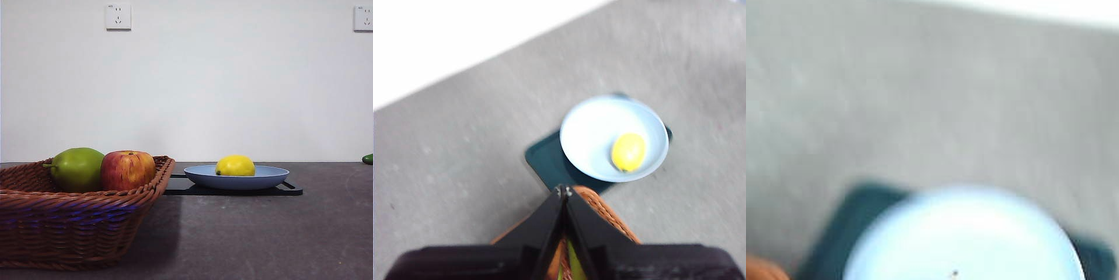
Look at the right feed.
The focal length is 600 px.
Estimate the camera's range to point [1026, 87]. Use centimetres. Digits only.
69.5

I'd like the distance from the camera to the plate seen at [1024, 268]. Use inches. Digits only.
20.3

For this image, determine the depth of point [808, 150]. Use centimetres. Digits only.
65.6

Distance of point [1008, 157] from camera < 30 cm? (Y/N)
N

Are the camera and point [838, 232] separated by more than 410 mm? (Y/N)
Y

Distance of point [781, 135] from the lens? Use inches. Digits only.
26.6

